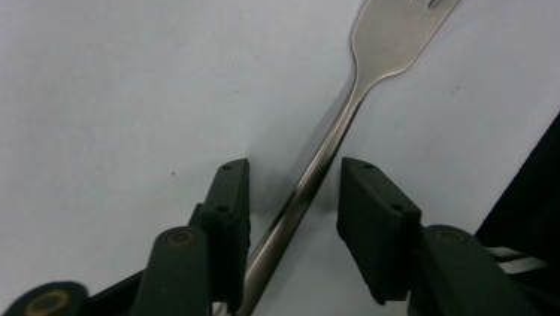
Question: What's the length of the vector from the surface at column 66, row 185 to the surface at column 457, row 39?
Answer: 142 mm.

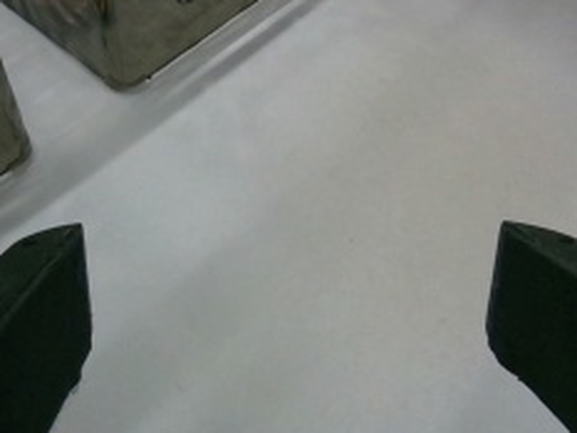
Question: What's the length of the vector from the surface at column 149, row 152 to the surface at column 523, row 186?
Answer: 169 mm.

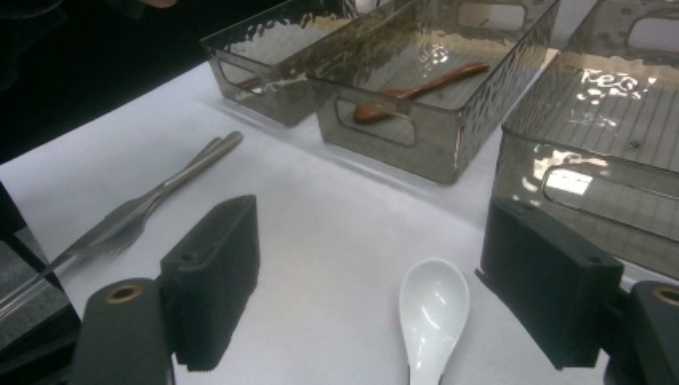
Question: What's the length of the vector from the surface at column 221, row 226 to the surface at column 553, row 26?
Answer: 457 mm.

